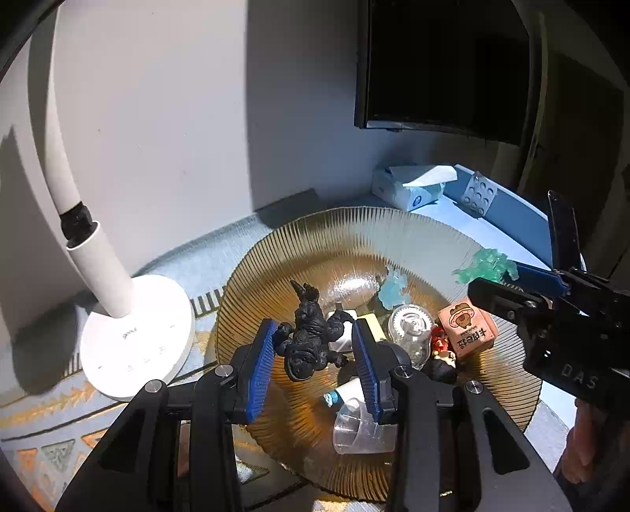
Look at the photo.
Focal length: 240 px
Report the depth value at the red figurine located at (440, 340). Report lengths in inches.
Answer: Depth: 7.1 inches.
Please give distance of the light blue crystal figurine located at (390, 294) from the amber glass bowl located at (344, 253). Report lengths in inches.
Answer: Around 2.8 inches, point to point.
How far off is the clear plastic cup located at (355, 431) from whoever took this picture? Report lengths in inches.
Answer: The clear plastic cup located at (355, 431) sits about 4.9 inches away.
